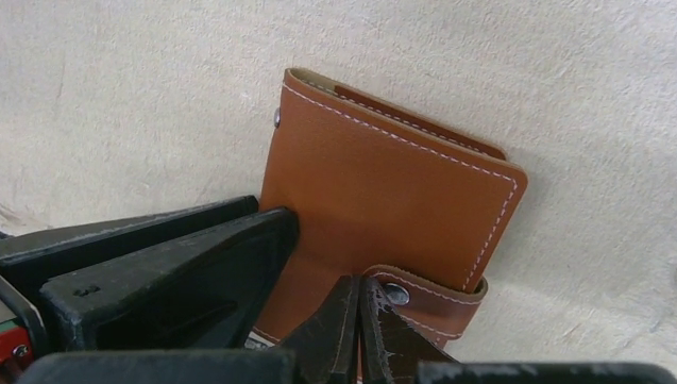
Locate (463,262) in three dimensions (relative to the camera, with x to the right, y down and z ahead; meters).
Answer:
(0.039, 0.022, 0.142)

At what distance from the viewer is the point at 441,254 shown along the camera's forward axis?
144 millimetres

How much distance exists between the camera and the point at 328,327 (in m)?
0.095

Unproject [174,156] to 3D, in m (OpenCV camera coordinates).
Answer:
(-0.064, -0.014, 0.186)

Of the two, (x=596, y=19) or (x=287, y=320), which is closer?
(x=596, y=19)

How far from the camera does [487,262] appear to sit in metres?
0.141

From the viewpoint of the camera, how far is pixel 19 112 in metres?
0.209

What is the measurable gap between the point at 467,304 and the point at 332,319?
0.062 metres

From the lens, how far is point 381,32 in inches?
5.38

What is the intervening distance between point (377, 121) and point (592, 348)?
0.108m

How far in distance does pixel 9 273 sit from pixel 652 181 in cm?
17.2

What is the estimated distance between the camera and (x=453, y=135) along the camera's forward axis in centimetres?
14.0

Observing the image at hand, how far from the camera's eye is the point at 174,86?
0.172 meters

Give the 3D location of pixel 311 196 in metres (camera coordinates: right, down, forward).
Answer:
(-0.009, 0.002, 0.155)

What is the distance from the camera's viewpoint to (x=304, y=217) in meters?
0.160

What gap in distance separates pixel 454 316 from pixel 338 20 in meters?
0.100

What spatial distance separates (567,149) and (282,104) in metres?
0.087

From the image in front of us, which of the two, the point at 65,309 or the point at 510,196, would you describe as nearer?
the point at 65,309

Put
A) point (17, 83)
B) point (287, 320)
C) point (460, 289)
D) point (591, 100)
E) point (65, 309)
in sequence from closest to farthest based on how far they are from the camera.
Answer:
point (65, 309), point (591, 100), point (460, 289), point (287, 320), point (17, 83)

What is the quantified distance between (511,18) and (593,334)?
0.107m

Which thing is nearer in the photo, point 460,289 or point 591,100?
point 591,100

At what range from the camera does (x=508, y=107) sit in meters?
0.132

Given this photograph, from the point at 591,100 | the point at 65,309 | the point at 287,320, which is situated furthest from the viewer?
the point at 287,320
